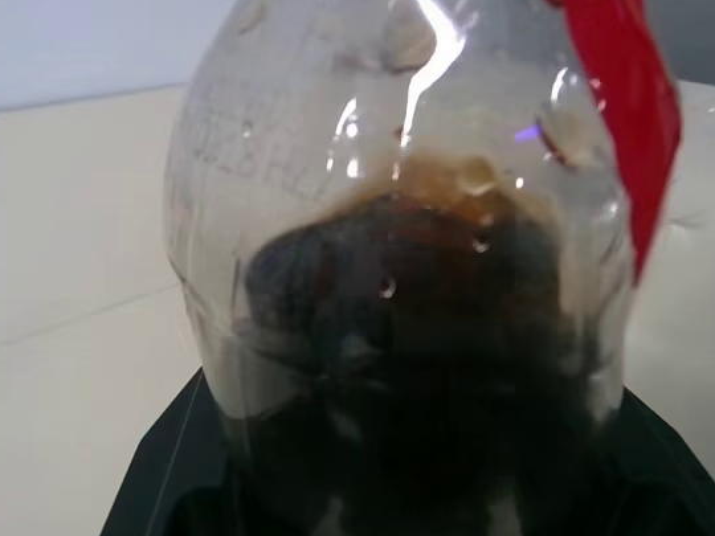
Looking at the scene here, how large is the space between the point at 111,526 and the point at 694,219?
0.292m

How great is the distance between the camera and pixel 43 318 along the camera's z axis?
23.1 centimetres

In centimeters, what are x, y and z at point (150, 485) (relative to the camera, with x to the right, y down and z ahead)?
(-2.5, 2.7, 6.3)

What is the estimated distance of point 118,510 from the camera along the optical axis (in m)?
0.061

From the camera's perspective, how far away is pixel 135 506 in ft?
0.200

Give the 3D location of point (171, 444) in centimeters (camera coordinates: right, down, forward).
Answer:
(-2.4, 2.3, 6.7)

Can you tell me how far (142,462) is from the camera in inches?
2.65

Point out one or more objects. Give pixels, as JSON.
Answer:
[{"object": "red label strip", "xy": [611, 102]}, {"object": "dark brown drink", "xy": [425, 354]}]

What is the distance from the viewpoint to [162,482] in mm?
62

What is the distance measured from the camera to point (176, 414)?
0.072 m

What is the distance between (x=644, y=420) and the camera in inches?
2.93

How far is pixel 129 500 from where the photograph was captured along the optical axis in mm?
62
